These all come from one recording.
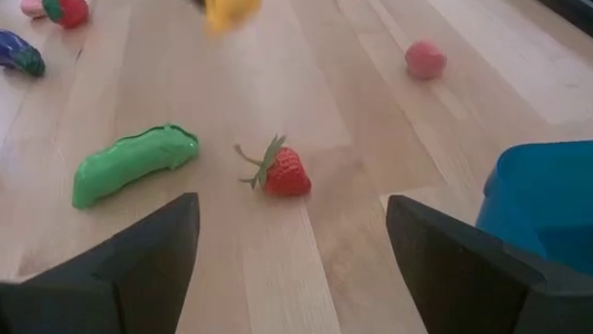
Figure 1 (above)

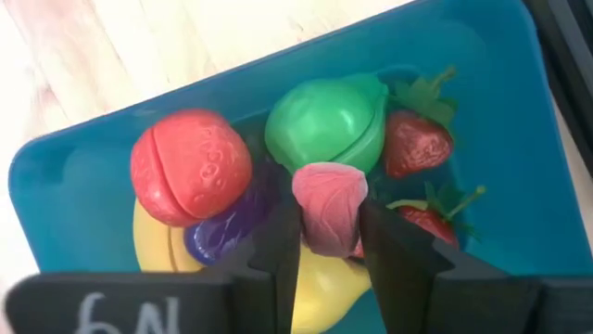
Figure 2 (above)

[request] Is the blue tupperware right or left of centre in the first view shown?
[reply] right
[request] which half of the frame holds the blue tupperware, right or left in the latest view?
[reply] left
